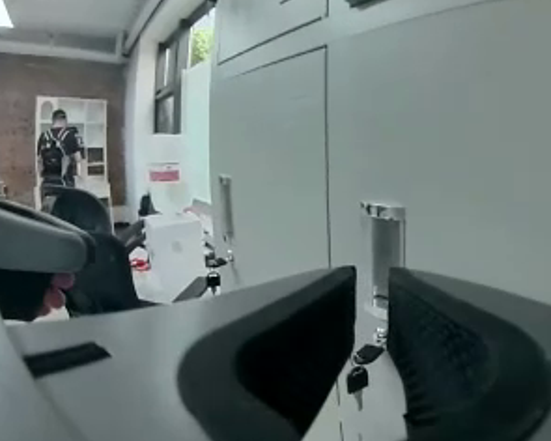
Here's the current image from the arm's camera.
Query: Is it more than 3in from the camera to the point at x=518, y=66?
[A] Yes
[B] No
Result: [A]
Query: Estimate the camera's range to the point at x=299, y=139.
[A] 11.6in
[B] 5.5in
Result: [A]
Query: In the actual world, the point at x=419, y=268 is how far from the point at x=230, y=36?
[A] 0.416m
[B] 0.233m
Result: [A]
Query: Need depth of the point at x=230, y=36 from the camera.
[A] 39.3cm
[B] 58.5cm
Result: [A]
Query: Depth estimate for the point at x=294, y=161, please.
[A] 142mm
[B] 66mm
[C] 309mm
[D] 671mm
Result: [C]
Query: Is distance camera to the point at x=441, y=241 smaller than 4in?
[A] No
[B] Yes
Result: [A]
